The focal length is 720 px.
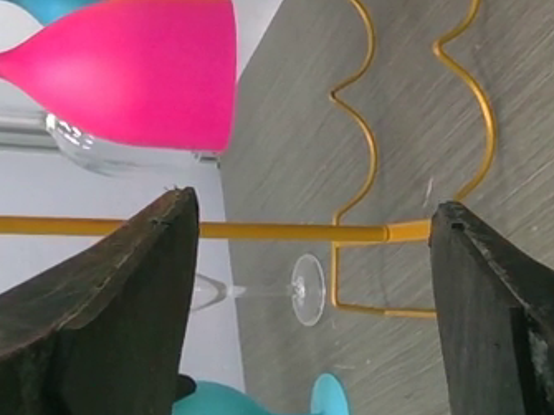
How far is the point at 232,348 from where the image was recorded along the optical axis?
919 millimetres

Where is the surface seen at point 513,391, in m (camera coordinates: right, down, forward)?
(0.029, 0.022, 0.088)

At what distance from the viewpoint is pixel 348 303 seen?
62.7 cm

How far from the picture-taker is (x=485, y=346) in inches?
4.00

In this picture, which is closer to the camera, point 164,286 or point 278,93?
point 164,286

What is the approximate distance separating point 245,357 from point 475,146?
47.9cm

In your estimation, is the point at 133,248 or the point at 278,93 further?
the point at 278,93

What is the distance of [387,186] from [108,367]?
1.621 feet

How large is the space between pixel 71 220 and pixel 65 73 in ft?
0.30

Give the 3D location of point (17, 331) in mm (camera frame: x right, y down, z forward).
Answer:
(-29, 14, 83)

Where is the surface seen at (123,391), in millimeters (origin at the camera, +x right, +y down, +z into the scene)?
(-21, 25, 103)

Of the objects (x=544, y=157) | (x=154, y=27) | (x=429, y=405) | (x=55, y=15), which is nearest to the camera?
(x=154, y=27)

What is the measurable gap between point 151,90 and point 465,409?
0.900 ft

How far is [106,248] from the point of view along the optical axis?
0.12 meters

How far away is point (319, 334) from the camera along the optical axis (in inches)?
26.90

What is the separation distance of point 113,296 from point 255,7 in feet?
2.48

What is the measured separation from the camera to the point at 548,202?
1.338 feet

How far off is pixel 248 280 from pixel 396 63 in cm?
38.1

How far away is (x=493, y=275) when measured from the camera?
0.327ft

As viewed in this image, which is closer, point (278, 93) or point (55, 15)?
point (55, 15)

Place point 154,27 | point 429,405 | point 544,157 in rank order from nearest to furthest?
point 154,27 < point 544,157 < point 429,405

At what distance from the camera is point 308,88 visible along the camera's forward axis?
0.72 m

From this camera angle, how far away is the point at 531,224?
16.52 inches
